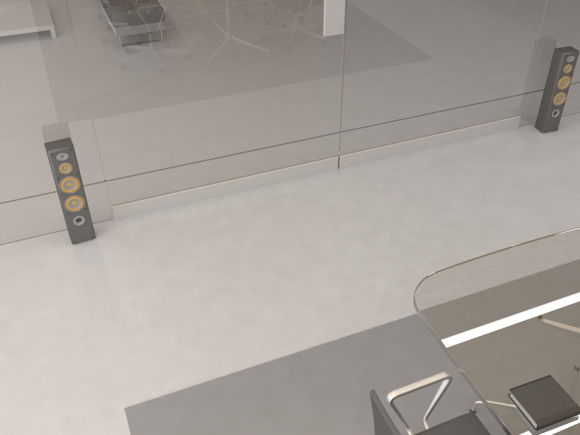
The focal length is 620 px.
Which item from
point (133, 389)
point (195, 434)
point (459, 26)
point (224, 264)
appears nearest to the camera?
point (195, 434)

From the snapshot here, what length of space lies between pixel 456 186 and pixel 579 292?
2.02 metres

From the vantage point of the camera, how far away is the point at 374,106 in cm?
460

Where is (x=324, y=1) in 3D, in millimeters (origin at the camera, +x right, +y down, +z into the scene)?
(220, -1388, 3974)

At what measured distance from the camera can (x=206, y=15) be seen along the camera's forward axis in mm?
3735

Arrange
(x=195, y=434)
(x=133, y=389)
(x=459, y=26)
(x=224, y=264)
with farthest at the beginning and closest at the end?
(x=459, y=26)
(x=224, y=264)
(x=133, y=389)
(x=195, y=434)

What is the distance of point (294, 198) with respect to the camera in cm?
448

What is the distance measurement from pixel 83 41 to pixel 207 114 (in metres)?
0.90

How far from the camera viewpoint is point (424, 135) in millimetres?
4956

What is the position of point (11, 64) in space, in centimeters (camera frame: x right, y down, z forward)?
(-155, -86, 348)

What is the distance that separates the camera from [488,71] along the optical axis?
4838 mm

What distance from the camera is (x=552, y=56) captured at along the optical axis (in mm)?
4932

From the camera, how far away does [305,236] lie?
163 inches

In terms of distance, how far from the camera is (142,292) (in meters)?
3.71

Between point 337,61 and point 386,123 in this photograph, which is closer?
point 337,61

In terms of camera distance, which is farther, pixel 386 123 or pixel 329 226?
pixel 386 123

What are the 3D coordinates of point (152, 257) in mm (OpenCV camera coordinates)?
(-875, 252, 3971)

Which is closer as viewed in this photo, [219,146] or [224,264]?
[224,264]

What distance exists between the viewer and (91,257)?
3973 mm

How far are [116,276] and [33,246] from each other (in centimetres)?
68

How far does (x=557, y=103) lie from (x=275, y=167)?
2.43m

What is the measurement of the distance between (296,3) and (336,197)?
1372 mm

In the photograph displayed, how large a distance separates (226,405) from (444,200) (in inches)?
88.6
